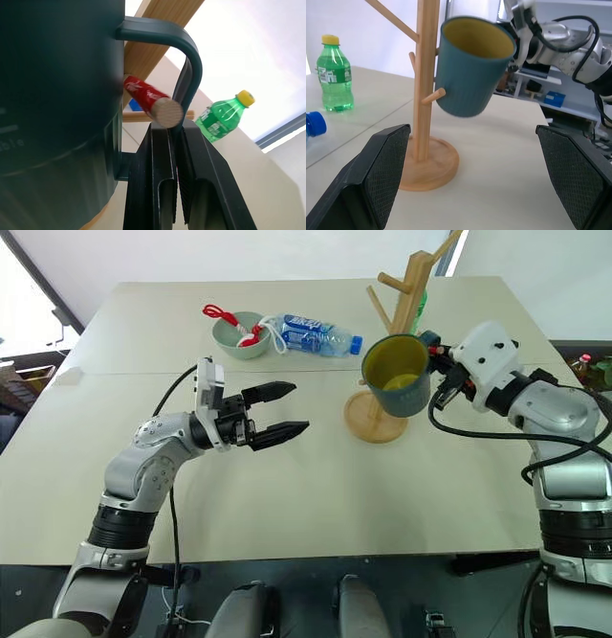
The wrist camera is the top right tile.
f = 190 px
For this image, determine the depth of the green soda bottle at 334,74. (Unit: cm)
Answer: The green soda bottle at 334,74 has a depth from the camera of 39.6 centimetres.
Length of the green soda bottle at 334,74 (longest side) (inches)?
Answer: Based on the photo, the length of the green soda bottle at 334,74 is estimated at 6.6 inches.
